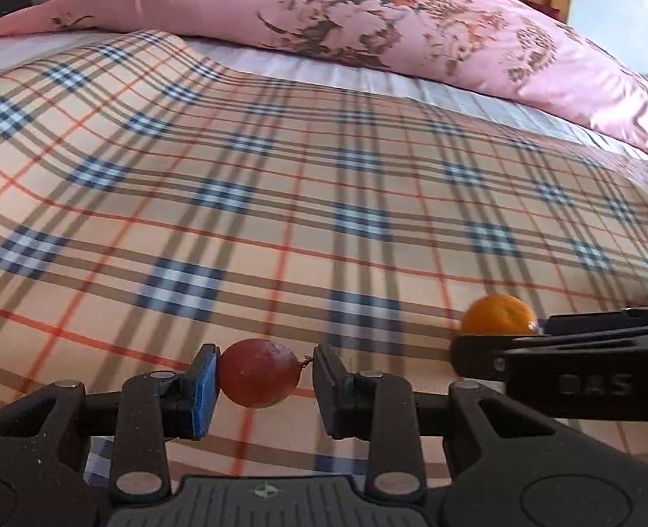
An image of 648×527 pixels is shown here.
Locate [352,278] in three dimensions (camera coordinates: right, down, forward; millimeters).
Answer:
(17, 8, 258)

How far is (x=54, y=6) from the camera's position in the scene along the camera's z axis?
2.089ft

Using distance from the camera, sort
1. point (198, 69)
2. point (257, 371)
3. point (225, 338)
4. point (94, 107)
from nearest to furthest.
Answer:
point (257, 371), point (225, 338), point (94, 107), point (198, 69)

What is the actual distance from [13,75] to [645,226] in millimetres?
644

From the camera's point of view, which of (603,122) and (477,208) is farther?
(603,122)

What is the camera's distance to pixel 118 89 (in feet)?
1.246

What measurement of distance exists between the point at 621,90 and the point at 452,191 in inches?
31.11

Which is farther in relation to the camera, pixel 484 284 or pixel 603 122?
pixel 603 122

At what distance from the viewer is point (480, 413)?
0.271ft

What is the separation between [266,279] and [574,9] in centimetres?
221.1

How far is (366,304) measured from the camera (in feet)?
0.795

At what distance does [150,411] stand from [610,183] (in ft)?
1.738

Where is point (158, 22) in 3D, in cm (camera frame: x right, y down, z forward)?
(-27.8, -42.0, 64.4)

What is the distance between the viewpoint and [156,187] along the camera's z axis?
0.297 m

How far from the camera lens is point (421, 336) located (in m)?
0.231

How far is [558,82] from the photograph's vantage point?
0.734 meters

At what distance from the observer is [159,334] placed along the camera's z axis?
19.9 centimetres

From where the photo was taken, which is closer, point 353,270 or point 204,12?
point 353,270

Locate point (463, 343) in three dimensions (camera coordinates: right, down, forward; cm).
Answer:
(6.7, 3.8, 20.0)

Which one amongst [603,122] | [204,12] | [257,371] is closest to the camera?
[257,371]

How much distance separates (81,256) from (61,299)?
3.6 centimetres

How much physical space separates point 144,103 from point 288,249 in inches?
9.99

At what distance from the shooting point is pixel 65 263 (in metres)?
0.219
